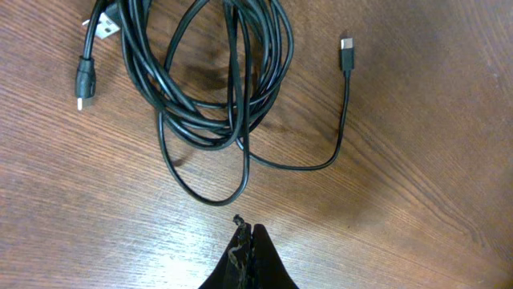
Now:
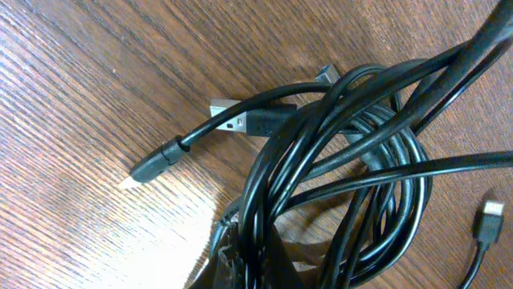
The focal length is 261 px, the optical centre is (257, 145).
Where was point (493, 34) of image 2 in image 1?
out of view
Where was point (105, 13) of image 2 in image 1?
out of view
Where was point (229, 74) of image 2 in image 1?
out of view
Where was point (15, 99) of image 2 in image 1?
out of view
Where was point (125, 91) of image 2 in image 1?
out of view
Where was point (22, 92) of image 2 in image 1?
out of view
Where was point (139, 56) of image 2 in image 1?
out of view
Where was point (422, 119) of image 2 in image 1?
out of view
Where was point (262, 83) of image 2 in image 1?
out of view
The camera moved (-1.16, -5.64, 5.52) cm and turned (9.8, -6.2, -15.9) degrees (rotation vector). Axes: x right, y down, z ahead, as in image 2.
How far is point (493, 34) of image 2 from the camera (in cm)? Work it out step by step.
Match in image 1: out of view, so can't triangulate
Estimated depth ≈ 6.6 cm
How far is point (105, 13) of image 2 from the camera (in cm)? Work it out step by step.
Match in image 1: out of view, so can't triangulate
Estimated depth ≈ 8.2 cm
